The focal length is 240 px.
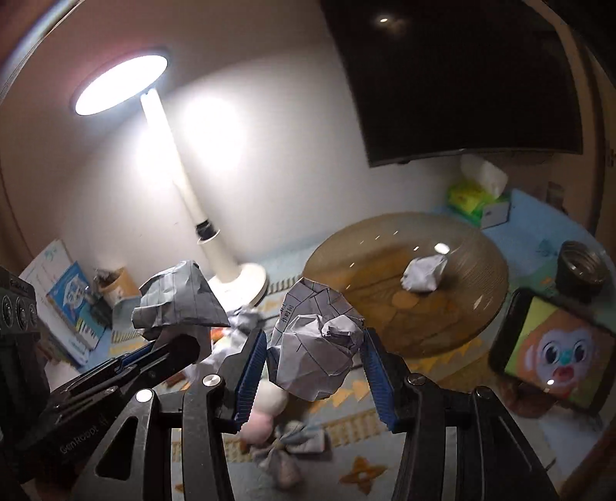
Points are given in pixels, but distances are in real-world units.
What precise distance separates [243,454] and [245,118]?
0.52 m

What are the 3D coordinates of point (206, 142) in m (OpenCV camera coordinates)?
(-0.198, -0.250, 0.373)

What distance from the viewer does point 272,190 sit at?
17.71 inches

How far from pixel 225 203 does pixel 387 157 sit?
32.1cm

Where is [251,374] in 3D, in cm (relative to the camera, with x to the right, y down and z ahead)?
(-2.4, 4.2, 8.9)

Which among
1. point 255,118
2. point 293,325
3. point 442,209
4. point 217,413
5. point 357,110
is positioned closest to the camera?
point 217,413

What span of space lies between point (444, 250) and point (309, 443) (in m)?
0.32

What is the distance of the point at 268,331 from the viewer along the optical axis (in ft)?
1.14

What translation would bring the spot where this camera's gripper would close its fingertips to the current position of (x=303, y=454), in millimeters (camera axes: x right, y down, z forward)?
(-9, 148, 60)

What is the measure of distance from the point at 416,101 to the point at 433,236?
0.23 metres

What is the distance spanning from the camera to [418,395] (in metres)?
0.07

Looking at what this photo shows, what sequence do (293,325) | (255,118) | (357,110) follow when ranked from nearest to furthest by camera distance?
(293,325), (357,110), (255,118)

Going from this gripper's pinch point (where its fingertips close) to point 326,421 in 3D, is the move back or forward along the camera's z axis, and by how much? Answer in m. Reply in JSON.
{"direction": "forward", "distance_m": 0.086}

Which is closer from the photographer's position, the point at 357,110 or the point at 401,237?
the point at 357,110

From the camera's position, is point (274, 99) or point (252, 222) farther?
point (252, 222)

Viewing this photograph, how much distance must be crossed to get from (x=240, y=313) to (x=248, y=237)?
0.695 feet

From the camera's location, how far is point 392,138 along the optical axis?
0.32 m

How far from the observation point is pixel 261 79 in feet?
1.05

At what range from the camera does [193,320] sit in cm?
12.9

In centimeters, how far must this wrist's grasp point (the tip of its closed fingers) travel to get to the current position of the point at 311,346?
3.0

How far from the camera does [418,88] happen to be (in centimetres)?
27.2

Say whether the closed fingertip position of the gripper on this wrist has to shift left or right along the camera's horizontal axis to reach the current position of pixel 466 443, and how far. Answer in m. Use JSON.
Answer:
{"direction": "right", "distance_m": 0.051}

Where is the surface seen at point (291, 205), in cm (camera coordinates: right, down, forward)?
(-3.9, -13.7, 47.4)

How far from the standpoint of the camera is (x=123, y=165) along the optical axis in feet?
1.16

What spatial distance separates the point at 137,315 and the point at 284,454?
18.5cm

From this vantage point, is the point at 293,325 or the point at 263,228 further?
the point at 263,228

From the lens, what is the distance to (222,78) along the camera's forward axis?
30.5 centimetres
